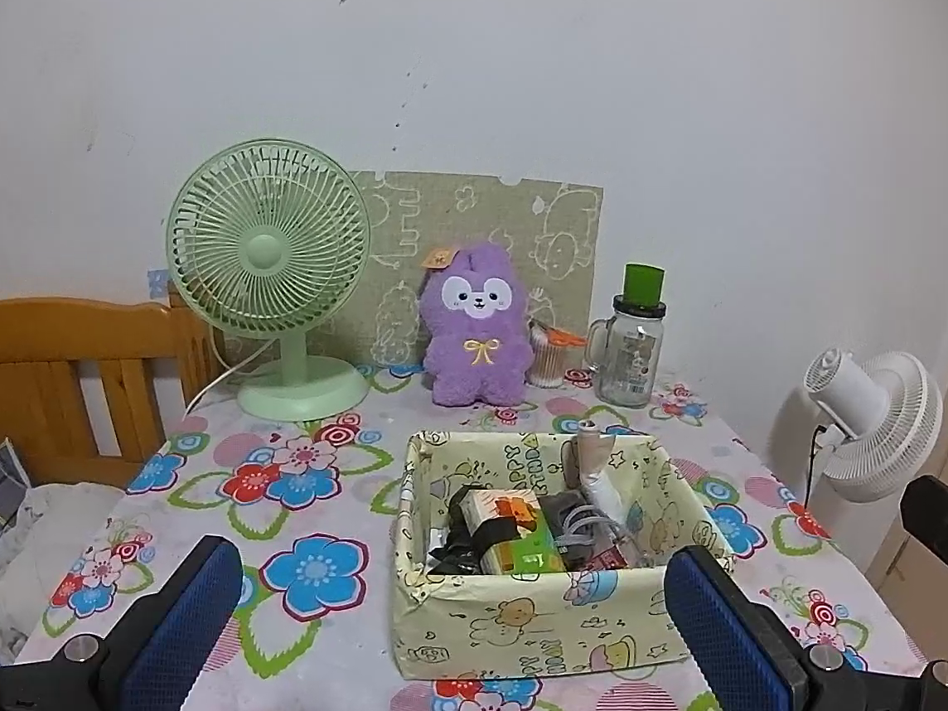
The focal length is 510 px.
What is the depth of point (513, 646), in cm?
26.5
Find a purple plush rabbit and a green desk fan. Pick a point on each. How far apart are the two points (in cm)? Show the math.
Purple plush rabbit: pixel (476, 337), depth: about 63.6 cm
Green desk fan: pixel (272, 267), depth: about 47.7 cm
Difference across the image: about 21.8 cm
Depth difference = 63.6 - 47.7 = 15.9 cm
Straight-line distance = sqrt(difference across the image^2 + depth difference^2) = sqrt(21.8^2 + 15.9^2) = 27.0 cm
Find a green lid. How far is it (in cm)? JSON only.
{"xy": [643, 286], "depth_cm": 61.2}
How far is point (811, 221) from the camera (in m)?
0.711
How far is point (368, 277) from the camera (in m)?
0.724
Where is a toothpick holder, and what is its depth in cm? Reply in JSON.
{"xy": [549, 354], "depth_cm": 69.4}
